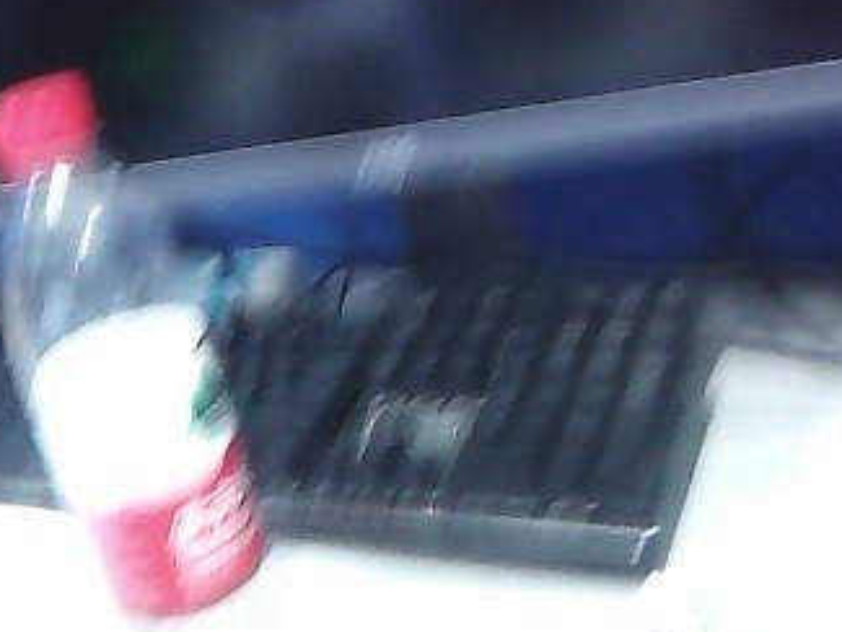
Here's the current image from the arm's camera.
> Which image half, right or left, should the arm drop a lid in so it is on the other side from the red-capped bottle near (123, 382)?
right
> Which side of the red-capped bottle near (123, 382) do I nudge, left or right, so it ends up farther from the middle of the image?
right
